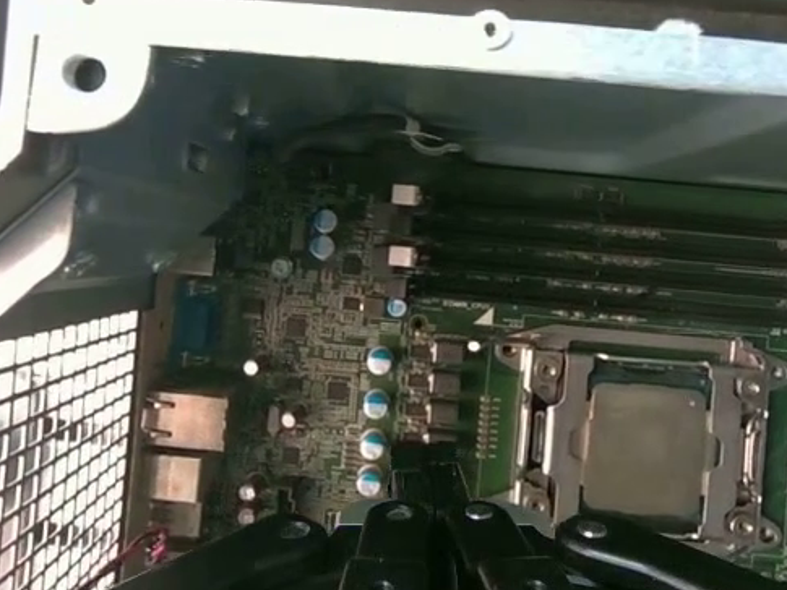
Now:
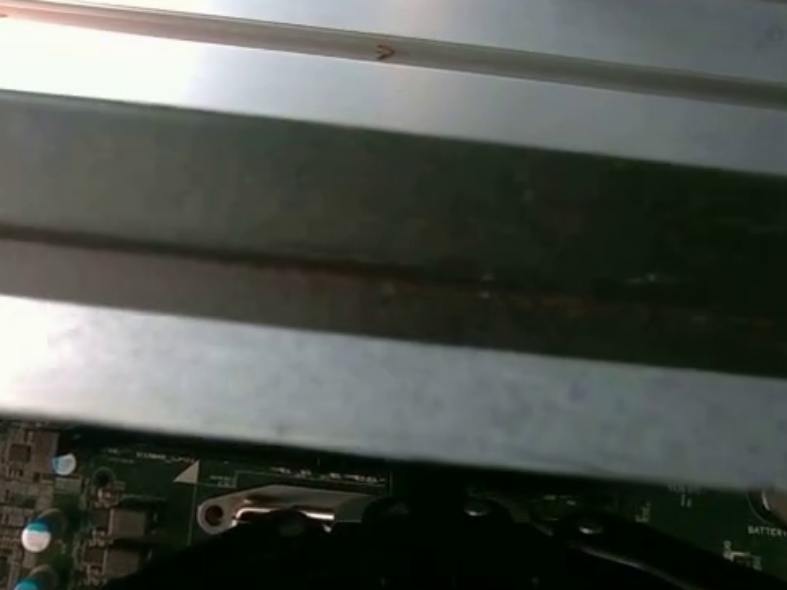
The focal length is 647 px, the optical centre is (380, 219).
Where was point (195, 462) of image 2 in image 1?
[490, 308]
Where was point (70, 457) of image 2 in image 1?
[400, 303]
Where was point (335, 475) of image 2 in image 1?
[602, 316]
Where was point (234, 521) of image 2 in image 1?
[525, 354]
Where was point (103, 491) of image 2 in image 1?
[419, 332]
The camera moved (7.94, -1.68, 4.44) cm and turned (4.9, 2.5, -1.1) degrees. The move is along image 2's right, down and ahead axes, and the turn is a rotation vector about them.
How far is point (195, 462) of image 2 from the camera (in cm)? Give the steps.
In image 1: (490, 308)
Lens distortion: small
Corrected for the turn = (490, 308) rotated by (-4.9, -2.5, 1.1) degrees = (460, 366)
Disparity in x = 460 - 195 = 265 px
Pixels from centre = 460 - 380 = 80 px
Depth = (focal length * move right - pixels from centre * move ahead) / disparity = (647 * 7.94 - 80 * 4.44) / 265 = (5137.18 - 355.2) / 265 = 4781.98 / 265 = 18.0 cm
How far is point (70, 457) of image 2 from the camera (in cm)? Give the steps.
In image 1: (400, 303)
Lens distortion: small
Corrected for the turn = (400, 303) rotated by (-4.9, -2.5, 1.1) degrees = (370, 360)
Disparity in x = 370 - 70 = 300 px
Pixels from centre = 370 - 380 = -10 px
Depth = (focal length * move right - pixels from centre * move ahead) / disparity = (647 * 7.94 - (-10) * 4.44) / 300 = (5137.18 - (-44.4)) / 300 = 5181.58 / 300 = 17.3 cm
